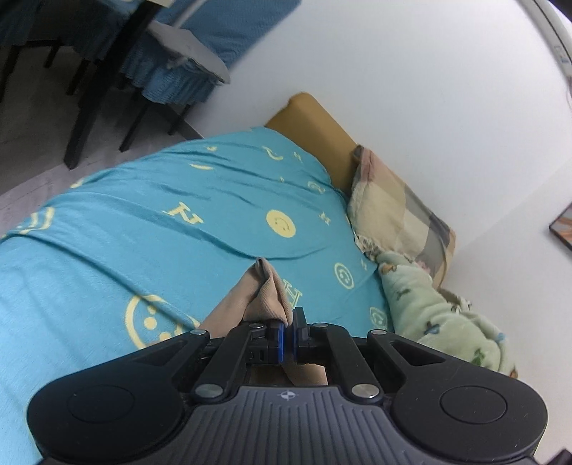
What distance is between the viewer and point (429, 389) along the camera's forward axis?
2.17 inches

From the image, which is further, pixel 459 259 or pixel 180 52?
pixel 459 259

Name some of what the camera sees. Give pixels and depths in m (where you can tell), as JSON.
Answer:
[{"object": "tan garment", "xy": [262, 293]}, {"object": "pale green fleece blanket", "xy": [439, 322], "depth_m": 0.561}, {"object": "checked pillow", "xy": [400, 207], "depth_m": 0.954}, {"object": "turquoise bed sheet", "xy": [142, 222], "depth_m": 0.268}]

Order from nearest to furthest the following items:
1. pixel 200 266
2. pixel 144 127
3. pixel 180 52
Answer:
pixel 200 266 → pixel 180 52 → pixel 144 127

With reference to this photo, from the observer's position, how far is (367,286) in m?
0.724

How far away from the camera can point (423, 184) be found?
1.110 m

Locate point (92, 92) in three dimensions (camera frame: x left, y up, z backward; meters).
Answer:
(0.531, 0.422, -0.474)

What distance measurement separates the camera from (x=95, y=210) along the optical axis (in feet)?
0.748

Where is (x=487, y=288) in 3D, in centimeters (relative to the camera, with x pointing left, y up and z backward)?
(-89.3, -17.7, -94.3)

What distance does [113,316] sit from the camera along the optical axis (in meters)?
0.185

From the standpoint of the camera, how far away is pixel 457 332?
517 mm

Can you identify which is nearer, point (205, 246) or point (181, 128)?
point (205, 246)

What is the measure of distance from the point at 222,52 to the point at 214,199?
37.67 inches

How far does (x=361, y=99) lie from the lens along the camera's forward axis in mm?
985

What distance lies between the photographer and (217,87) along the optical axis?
1.062 metres

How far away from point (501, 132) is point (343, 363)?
56.30 inches

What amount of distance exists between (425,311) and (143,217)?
0.643 m

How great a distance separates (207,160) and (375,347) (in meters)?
0.440
